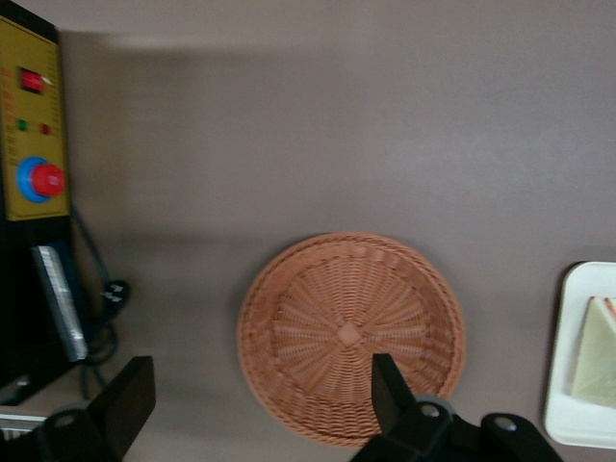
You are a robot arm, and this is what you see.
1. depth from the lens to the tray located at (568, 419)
52.7 cm.
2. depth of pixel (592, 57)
46.3 cm.
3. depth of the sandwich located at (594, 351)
50.6 cm.
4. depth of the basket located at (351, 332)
52.2 cm.
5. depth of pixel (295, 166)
51.1 cm.
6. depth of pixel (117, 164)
53.1 cm.
